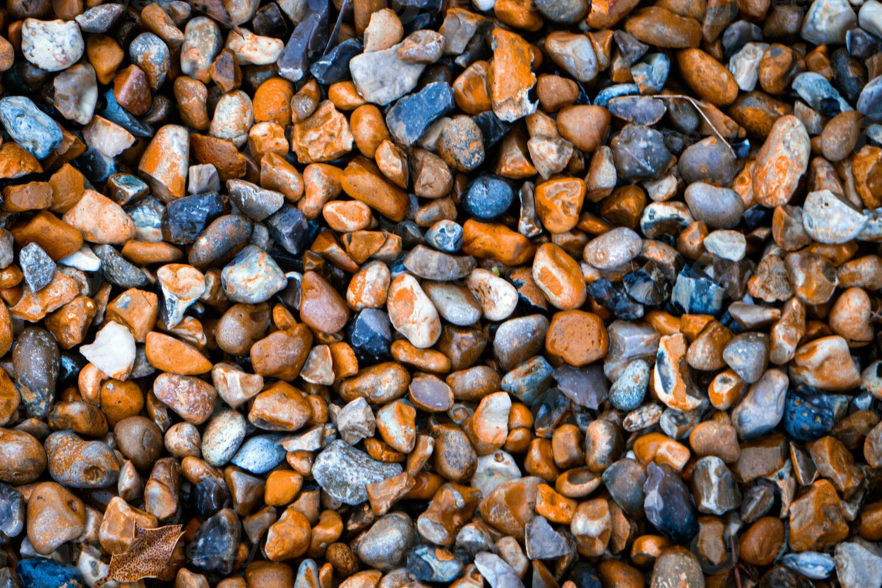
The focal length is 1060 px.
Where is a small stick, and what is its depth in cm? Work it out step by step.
Pixel: (699, 112)
Endpoints: (654, 94), (735, 153)
Apparent size = √((735 - 654)² + (153 - 94)²) = 100 px
True size ≈ 5.6 cm
Distance = focal length × true size / apparent size = 1060 × 5.6 / 100 = 59.4 cm
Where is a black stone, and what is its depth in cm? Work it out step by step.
Pixel: (36, 370)
Endpoints: (35, 327), (39, 418)
Apparent size = √((39 - 35)² + (418 - 327)²) = 91 px
True size ≈ 4.7 cm
Distance = focal length × true size / apparent size = 1060 × 4.7 / 91 = 54.7 cm
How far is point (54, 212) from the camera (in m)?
0.566
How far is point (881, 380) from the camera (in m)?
0.533
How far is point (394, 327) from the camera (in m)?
0.575
